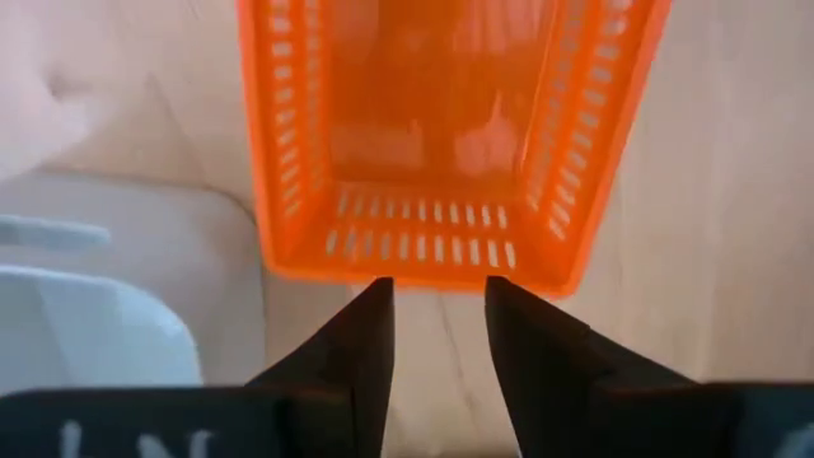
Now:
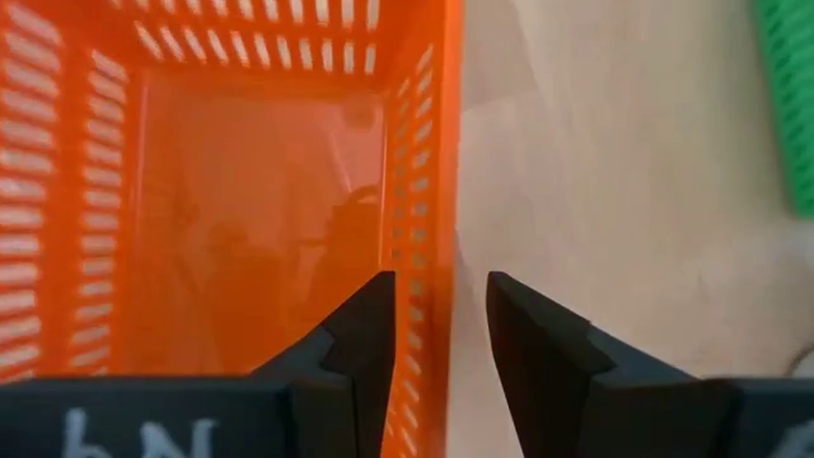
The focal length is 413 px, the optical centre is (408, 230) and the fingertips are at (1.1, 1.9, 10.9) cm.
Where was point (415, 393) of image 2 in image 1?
[569, 198]
